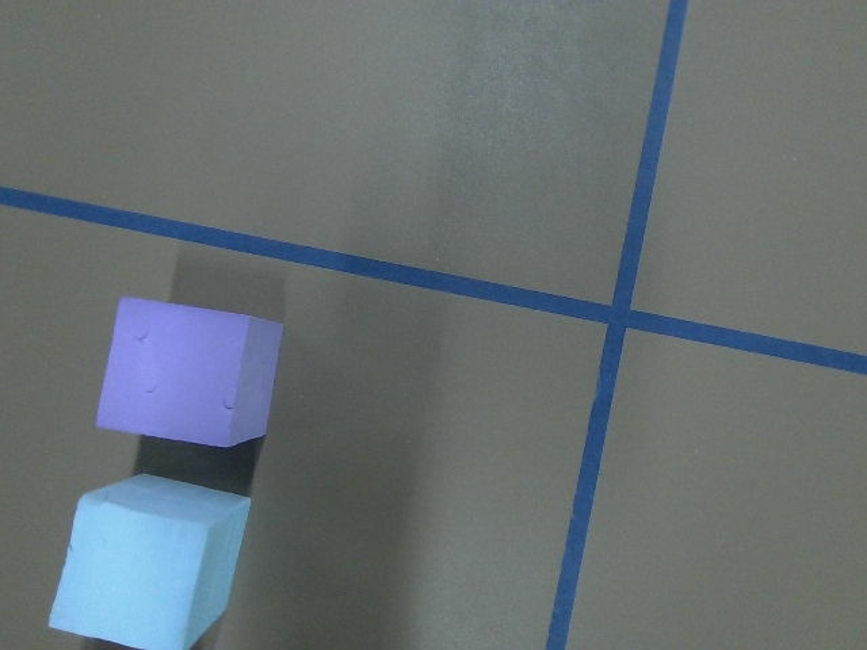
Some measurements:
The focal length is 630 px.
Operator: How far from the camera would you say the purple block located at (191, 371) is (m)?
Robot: 0.277m, roughly.
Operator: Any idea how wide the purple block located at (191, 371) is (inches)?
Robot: 3.2in
